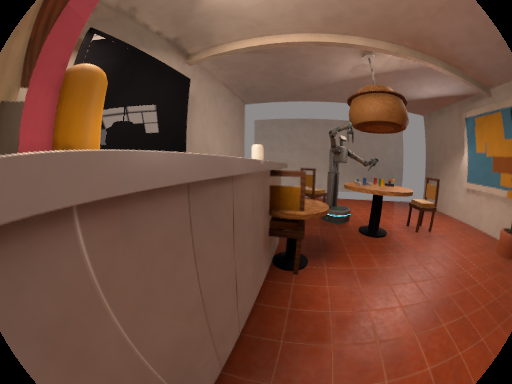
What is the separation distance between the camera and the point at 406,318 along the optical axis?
2.333 ft

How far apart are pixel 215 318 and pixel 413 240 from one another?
9.753 feet

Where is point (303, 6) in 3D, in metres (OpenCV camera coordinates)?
(0.584, -2.279, 1.228)

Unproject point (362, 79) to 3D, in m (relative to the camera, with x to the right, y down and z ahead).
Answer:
(2.389, -2.523, 2.864)

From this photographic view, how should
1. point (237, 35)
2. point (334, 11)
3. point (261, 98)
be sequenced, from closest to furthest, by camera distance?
point (334, 11) < point (237, 35) < point (261, 98)

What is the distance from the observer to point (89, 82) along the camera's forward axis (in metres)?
0.182

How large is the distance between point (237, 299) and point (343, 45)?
3.214 m

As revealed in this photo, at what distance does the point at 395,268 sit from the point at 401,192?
98.6cm

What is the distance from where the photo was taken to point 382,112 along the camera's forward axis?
5.729 ft

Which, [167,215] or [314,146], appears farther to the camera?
[314,146]

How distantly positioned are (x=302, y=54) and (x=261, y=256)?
10.669 ft

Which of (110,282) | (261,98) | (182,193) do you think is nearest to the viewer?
(110,282)

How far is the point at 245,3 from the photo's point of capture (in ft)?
4.068

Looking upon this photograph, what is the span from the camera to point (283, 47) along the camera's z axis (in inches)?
88.07

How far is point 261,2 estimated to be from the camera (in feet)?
4.014

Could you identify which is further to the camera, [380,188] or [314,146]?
[314,146]

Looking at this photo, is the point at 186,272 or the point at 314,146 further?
the point at 314,146

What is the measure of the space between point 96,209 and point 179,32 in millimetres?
2930

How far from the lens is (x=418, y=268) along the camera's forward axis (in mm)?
1240

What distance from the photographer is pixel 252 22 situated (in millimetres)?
1625

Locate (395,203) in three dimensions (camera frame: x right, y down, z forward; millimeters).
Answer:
(4560, 376, 4475)

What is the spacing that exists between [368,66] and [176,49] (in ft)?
11.555

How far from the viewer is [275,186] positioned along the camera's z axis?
1.469 meters
